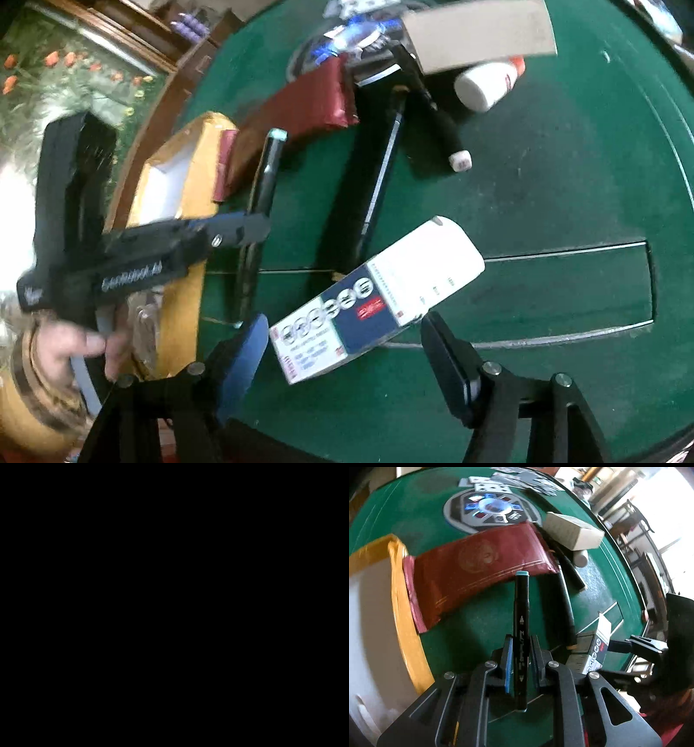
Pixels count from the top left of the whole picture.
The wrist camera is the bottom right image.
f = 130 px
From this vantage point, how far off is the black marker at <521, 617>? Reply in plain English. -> The black marker at <521, 617> is at a depth of 4.6 in.
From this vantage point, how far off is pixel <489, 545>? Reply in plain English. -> Pixel <489, 545> is at a depth of 4.9 in.
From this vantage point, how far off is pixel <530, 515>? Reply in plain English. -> Pixel <530, 515> is at a depth of 8.8 in.
